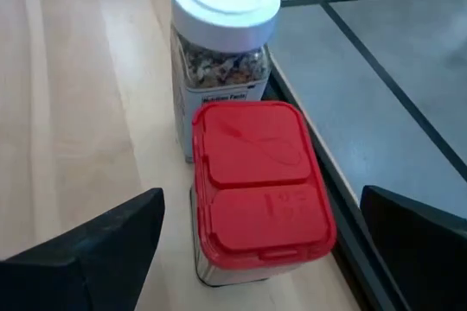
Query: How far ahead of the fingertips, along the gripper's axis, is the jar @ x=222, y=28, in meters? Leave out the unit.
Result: 0.019
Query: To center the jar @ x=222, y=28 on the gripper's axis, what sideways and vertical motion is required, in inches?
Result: left by 0.6; up by 2.5
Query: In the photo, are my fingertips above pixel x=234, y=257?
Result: yes
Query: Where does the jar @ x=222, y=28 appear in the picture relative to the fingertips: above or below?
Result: above
